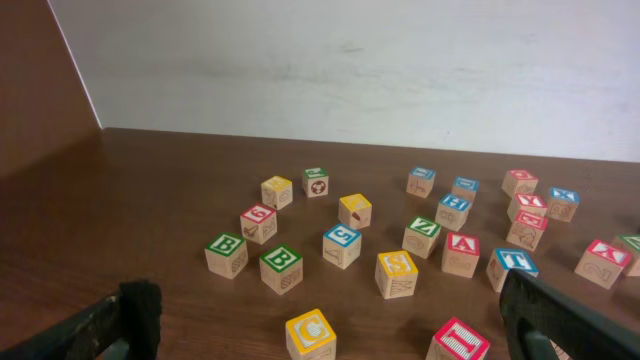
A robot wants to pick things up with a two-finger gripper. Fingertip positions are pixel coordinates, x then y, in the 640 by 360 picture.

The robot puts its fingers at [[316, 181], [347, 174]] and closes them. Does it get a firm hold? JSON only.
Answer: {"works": false, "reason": "finger_hits_object"}

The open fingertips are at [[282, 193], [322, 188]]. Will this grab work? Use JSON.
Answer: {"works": false, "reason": "finger_hits_object"}

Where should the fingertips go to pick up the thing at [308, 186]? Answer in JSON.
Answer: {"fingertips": [[297, 190], [332, 184]]}

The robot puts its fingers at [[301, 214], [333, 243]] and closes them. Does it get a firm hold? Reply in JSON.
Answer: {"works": false, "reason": "finger_hits_object"}

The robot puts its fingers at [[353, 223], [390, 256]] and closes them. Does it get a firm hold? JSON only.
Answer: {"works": false, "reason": "misses"}

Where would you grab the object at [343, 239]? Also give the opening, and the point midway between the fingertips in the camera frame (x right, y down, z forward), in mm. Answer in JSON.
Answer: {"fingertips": [[319, 241], [368, 259]], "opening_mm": 58, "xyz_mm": [24, 75, 352]}

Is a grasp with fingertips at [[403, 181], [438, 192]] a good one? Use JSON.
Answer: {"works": true}

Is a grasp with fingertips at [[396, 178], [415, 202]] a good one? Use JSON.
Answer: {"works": false, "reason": "slips"}

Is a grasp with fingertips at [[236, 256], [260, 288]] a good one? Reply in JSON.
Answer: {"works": false, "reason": "slips"}

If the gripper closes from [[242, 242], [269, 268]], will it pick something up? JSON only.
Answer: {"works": false, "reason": "finger_hits_object"}

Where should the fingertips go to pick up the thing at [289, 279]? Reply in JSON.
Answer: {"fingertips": [[250, 286], [309, 263]]}

